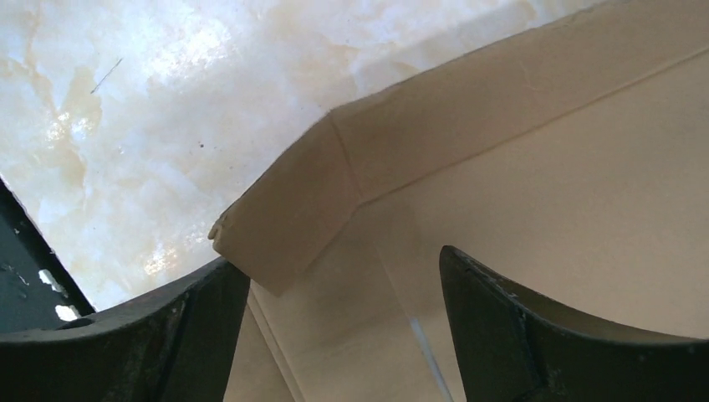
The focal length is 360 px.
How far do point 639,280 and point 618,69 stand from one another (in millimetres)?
110

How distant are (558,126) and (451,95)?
0.186 feet

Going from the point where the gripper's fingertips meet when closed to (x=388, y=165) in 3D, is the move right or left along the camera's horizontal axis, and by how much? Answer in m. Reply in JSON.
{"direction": "right", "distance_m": 0.019}

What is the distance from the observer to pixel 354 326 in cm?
16.9

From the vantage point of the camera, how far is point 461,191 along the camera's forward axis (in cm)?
17.1

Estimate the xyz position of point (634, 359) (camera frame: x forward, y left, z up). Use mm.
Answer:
(49, -38, -21)

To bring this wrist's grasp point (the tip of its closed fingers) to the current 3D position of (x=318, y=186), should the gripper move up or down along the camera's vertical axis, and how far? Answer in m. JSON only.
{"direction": "up", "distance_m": 0.028}

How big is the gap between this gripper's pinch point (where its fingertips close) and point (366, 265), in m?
0.02

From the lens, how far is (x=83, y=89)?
6.12 inches

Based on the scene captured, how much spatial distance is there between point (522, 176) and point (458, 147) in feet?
0.12

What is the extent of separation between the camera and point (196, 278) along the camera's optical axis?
0.11m

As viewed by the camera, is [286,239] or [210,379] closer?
[210,379]

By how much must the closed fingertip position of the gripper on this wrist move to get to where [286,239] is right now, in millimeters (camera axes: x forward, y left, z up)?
(-2, 24, 6)

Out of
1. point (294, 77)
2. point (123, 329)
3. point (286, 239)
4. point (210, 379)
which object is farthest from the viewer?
point (294, 77)

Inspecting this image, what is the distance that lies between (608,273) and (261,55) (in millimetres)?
203

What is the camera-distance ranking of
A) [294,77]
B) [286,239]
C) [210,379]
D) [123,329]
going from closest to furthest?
1. [123,329]
2. [210,379]
3. [286,239]
4. [294,77]

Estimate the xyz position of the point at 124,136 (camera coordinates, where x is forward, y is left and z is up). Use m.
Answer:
(0.159, 0.102, 0.029)

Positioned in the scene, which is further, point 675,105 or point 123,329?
point 675,105

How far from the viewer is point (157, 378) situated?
7.8cm

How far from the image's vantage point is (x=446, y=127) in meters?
0.17

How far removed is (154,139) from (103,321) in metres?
0.11

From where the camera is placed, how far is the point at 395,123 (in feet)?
0.54

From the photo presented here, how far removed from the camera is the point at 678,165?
0.616 ft

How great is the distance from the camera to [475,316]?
109mm

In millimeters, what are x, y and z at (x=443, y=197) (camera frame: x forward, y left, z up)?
(171, -42, 3)

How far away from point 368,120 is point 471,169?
54 mm

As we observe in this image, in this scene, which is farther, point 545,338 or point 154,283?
point 154,283
